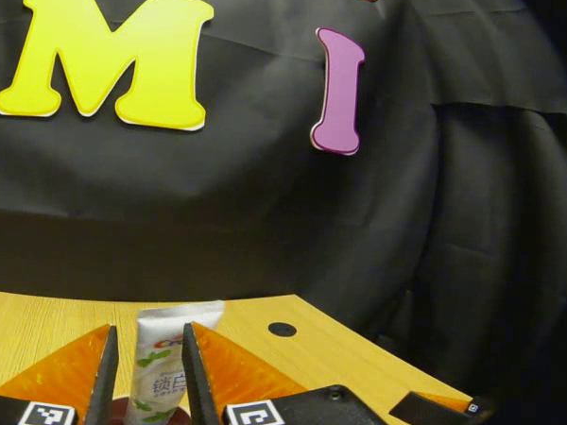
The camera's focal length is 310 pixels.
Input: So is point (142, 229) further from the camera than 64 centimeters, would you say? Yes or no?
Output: No
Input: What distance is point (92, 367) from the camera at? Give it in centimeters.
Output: 8.3 centimeters
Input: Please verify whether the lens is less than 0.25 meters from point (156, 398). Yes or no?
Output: Yes
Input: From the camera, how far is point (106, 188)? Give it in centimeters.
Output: 38.9 centimeters
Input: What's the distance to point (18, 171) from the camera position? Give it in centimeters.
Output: 30.3 centimeters
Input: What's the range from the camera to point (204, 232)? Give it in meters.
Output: 0.502 meters
